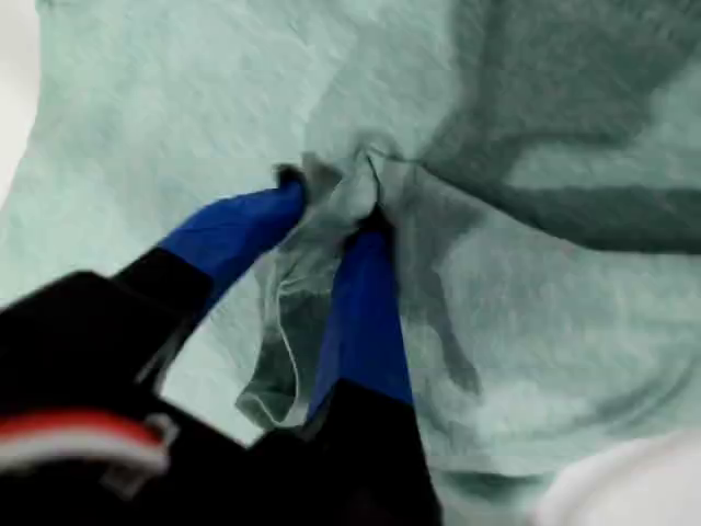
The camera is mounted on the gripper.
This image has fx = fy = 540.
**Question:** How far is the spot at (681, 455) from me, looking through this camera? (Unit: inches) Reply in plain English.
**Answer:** The depth is 5.5 inches.

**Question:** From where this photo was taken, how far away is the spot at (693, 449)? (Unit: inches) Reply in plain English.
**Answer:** Looks like 5.5 inches.

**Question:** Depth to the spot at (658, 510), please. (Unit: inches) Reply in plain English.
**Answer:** I'd estimate 5.8 inches.

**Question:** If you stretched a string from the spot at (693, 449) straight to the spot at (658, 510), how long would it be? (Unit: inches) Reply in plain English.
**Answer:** My estimate is 0.8 inches.

